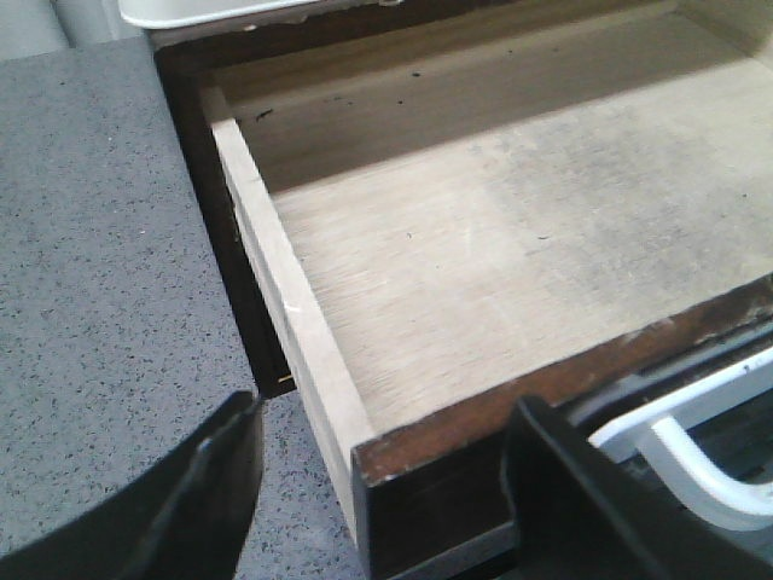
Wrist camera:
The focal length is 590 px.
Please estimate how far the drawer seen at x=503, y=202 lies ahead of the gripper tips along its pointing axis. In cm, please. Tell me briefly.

Close to 17.0 cm.

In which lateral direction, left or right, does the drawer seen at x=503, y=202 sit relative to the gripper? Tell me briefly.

My answer: right.

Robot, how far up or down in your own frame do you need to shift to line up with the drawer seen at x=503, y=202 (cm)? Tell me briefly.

Looks like 0.3 cm up.

